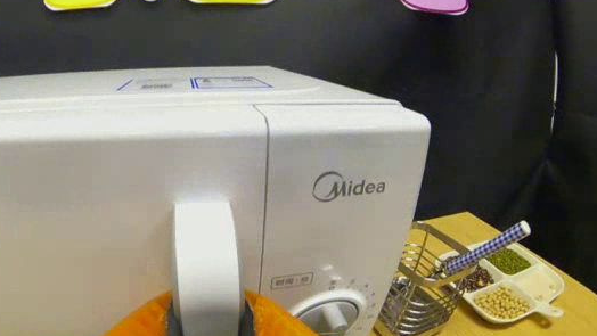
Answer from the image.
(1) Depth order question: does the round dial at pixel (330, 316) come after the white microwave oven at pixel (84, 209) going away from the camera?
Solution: Yes
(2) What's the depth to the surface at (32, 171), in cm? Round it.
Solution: Its depth is about 9 centimeters.
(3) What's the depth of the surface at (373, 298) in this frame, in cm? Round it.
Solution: Estimated at 16 centimeters.
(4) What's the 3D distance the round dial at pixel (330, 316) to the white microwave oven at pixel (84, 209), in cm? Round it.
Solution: Estimated: 11 centimeters.
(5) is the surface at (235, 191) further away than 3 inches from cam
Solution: Yes
